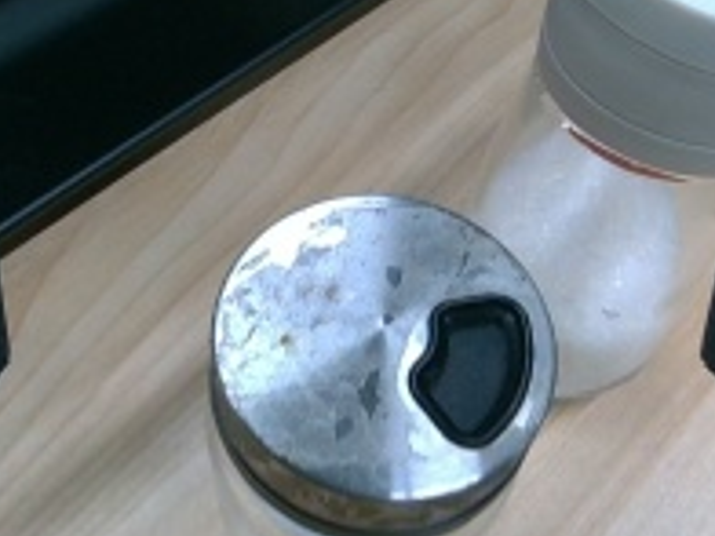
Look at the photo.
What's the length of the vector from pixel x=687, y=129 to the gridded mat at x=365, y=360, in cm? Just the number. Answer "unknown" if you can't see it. unknown
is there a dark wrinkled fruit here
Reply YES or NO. NO
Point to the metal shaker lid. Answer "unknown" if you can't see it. x=377, y=381
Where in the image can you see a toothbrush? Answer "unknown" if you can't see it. unknown
